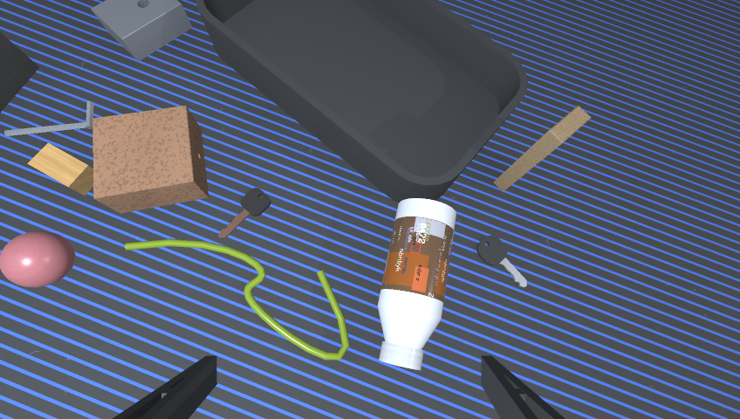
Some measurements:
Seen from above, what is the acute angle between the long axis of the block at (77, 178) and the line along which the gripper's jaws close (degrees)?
28
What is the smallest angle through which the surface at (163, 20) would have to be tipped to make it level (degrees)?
89
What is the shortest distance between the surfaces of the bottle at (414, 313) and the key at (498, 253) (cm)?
3.3
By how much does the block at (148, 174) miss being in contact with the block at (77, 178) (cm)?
1.2
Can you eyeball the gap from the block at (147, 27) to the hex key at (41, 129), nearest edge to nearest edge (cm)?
5.5
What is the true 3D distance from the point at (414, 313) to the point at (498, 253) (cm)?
10.8
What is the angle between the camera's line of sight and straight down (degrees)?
19
